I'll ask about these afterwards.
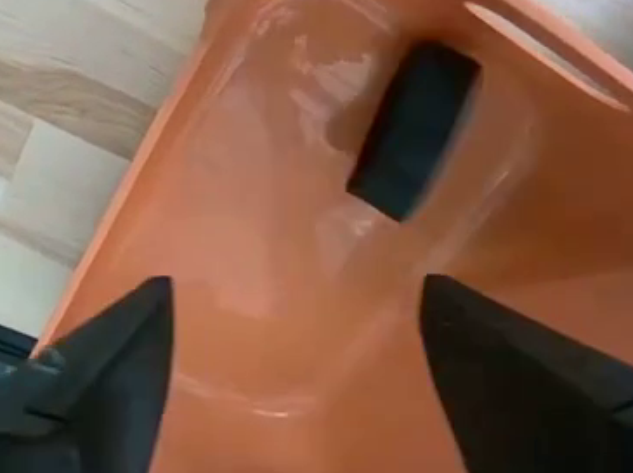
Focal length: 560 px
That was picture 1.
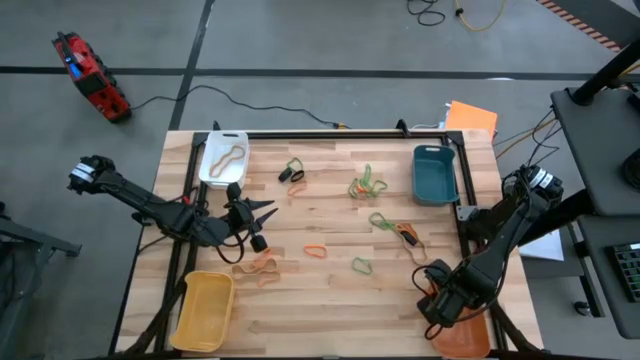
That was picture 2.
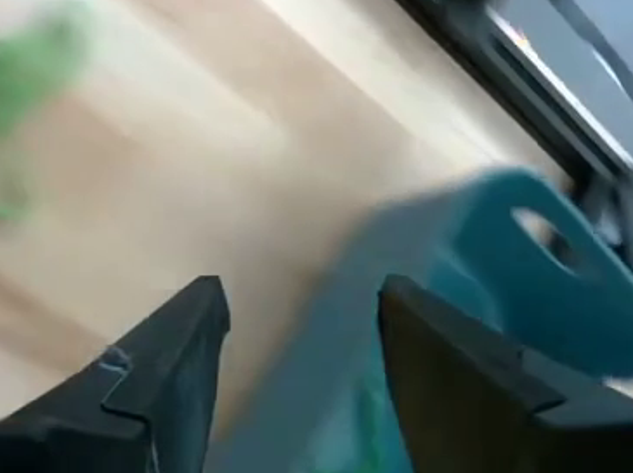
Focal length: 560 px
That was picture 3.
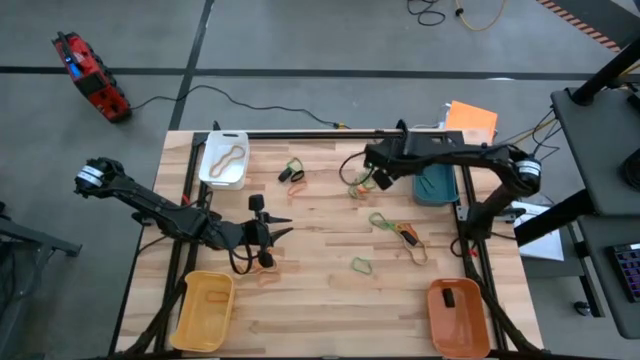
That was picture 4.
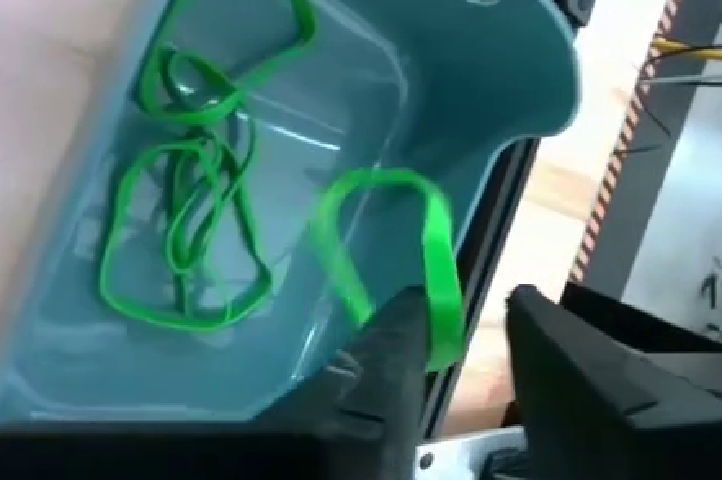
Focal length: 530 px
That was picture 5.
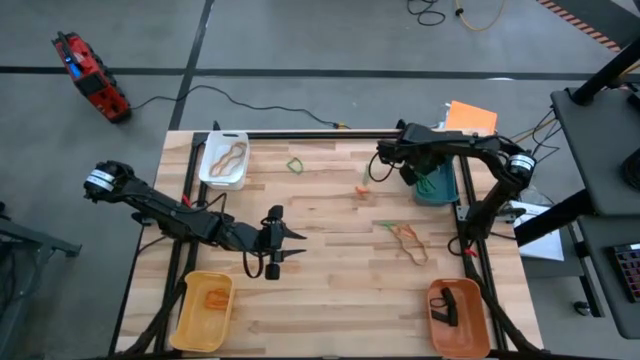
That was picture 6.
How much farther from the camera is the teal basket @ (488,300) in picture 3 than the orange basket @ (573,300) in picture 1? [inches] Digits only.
5.2

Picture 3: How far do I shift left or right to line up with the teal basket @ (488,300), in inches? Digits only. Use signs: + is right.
4.6

